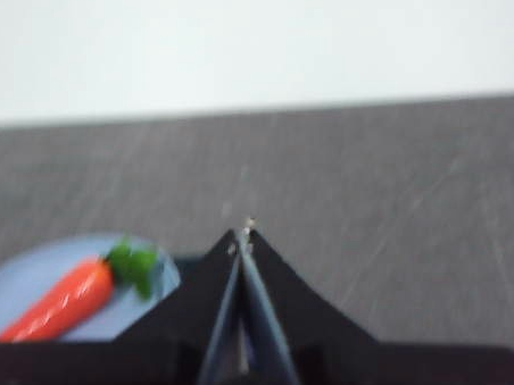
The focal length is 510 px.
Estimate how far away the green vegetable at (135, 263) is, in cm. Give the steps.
Physical size ≈ 3.8 cm
Endpoints: (123, 282), (147, 248)
Size in pixels = √((147 − 123)² + (282 − 248)²) = 42 px
Distance = focal length × physical size / size in pixels = 510 × 3.8 / 42 = 46.1 cm
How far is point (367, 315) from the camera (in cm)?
42.6
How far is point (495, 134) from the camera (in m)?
0.679
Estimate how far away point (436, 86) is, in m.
0.799
